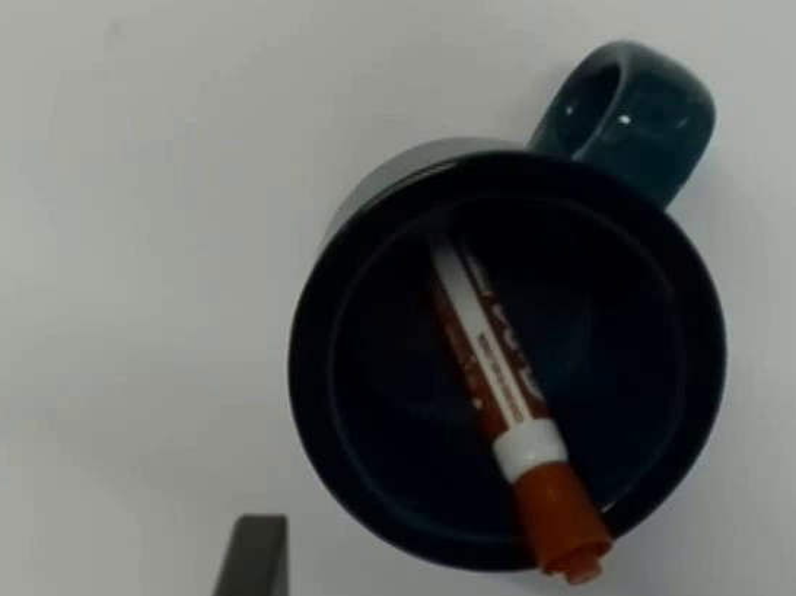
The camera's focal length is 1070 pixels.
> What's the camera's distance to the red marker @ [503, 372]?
26.9cm
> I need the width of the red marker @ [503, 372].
1.7cm
